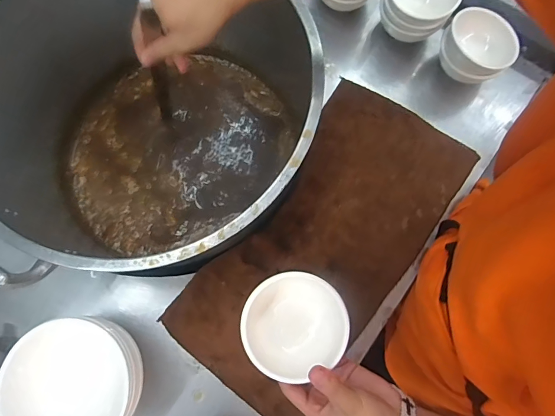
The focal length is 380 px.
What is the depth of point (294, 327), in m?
0.358
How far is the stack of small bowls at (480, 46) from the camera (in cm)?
57.3
